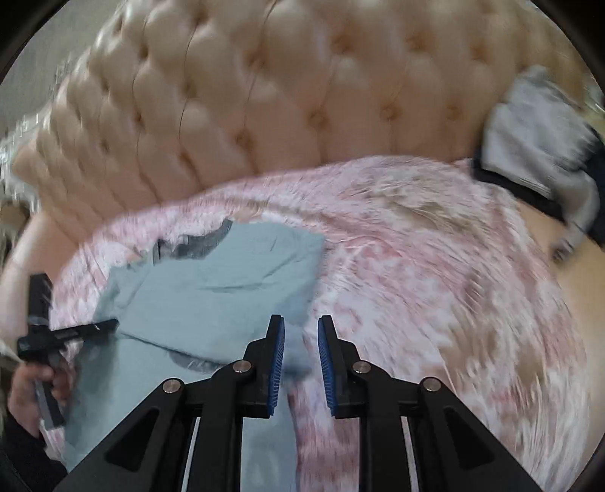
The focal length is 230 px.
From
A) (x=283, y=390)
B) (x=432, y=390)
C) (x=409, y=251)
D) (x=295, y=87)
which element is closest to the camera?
(x=432, y=390)

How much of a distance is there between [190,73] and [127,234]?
0.36m

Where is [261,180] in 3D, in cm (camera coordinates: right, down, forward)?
(-6.6, -13.6, 38.6)

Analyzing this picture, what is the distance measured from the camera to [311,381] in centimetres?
16.3

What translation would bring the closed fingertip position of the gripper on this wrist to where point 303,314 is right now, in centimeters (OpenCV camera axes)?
(0.2, 1.0, 6.8)

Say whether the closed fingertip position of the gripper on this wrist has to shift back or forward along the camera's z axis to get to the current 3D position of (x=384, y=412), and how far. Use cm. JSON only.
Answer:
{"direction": "back", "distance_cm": 7.3}

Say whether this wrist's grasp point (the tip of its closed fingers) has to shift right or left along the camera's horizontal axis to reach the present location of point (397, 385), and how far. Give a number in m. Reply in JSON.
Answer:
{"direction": "right", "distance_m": 0.033}

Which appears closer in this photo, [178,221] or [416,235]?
[416,235]

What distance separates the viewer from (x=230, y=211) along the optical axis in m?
0.35

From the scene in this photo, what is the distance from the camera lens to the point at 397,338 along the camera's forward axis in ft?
0.56

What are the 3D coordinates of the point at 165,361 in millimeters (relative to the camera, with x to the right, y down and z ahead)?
(-134, 102, 191)

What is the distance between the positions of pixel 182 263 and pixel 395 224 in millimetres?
261

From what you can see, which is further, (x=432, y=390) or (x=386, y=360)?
(x=386, y=360)

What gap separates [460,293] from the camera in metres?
0.18

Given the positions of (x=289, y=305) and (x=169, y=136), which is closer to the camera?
(x=289, y=305)

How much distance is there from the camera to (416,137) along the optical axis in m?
0.36

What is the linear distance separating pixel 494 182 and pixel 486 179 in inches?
0.66

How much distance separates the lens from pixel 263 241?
263 millimetres

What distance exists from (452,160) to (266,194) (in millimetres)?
378

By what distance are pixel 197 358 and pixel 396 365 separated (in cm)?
16.9

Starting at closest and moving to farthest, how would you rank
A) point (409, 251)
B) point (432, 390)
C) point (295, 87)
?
1. point (432, 390)
2. point (409, 251)
3. point (295, 87)

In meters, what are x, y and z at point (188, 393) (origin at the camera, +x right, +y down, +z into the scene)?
(-0.040, 0.048, 0.068)

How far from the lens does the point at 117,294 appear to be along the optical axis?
0.29m

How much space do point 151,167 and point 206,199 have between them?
7.13 inches

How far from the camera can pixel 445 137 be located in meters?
0.34

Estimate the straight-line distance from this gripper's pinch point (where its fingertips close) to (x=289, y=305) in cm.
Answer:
7.4

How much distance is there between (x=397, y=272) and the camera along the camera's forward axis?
0.690ft
